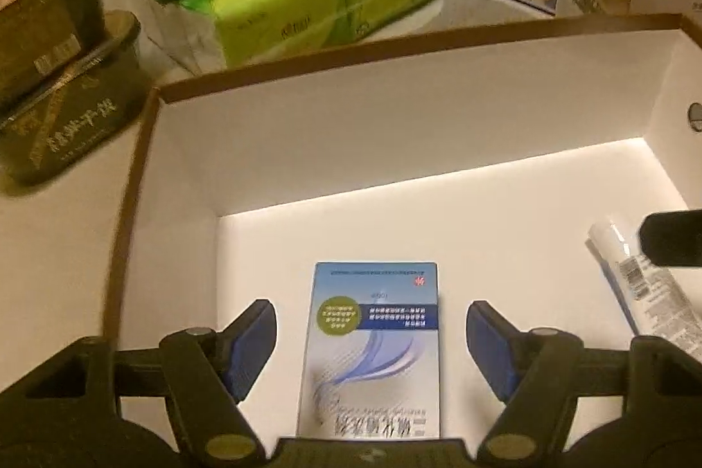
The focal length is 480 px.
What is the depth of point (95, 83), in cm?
36.5
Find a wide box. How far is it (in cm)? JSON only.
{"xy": [417, 49], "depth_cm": 25.7}
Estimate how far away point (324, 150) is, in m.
0.300
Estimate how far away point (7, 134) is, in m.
0.323
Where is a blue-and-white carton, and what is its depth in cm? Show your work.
Position in the image: (375, 339)
Edges: (305, 351), (440, 351)
Size in the image = 440 - 305 = 135 px
True size ~ 6.4 cm
Distance from the camera = focal length * true size / size in the image = 480 * 6.4 / 135 = 22.8 cm
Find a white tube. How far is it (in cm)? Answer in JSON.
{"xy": [654, 300], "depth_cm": 24.1}
